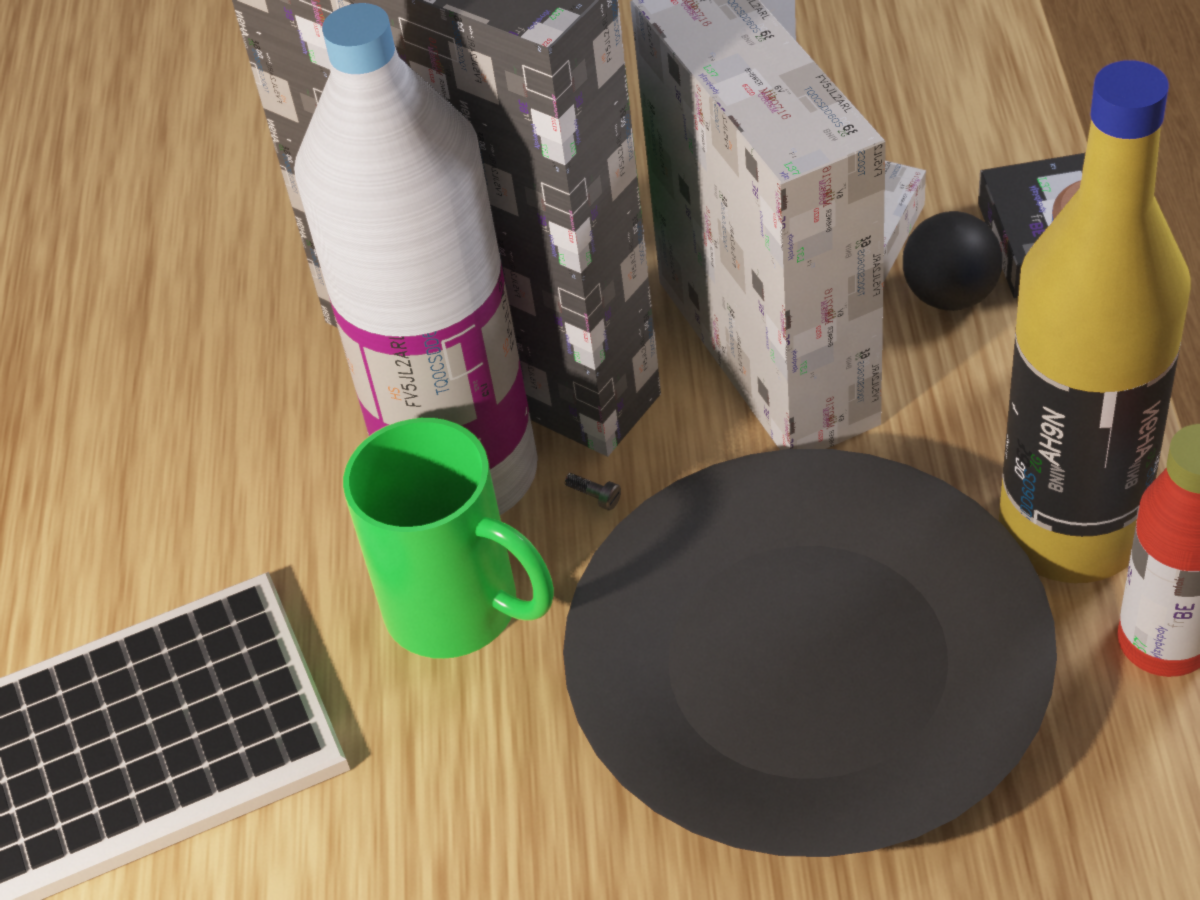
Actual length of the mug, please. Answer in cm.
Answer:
13 cm
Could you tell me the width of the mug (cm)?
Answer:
7 cm
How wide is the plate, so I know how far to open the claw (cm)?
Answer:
24 cm
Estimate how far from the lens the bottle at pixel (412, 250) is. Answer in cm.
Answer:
95 cm
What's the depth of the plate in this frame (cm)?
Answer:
103 cm
